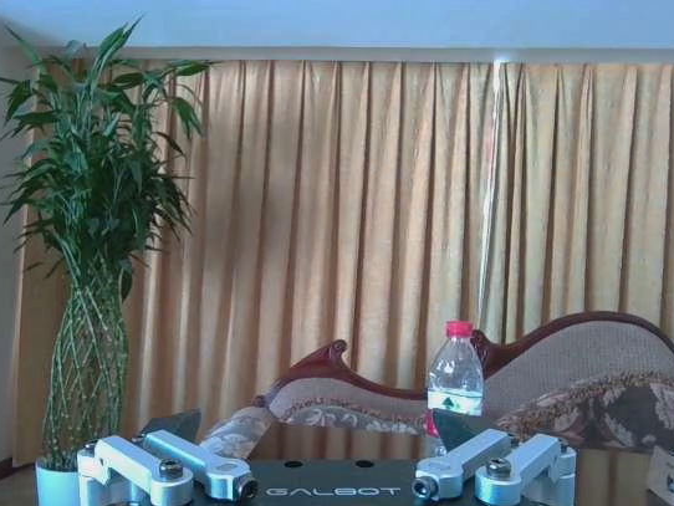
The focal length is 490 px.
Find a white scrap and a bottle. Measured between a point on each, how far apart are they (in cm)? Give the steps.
White scrap: at (668, 473), depth ≈ 60.6 cm
Bottle: at (455, 379), depth ≈ 60.3 cm
Offset across the image ≈ 29.2 cm
Depth offset = 60.6 - 60.3 = 0.3 cm
Total distance = √(offset across the image² + depth offset²) = √(29.2² + 0.3²) = 29.2 cm
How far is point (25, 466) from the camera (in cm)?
271.0
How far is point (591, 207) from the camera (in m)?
2.476
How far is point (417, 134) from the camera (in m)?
2.543
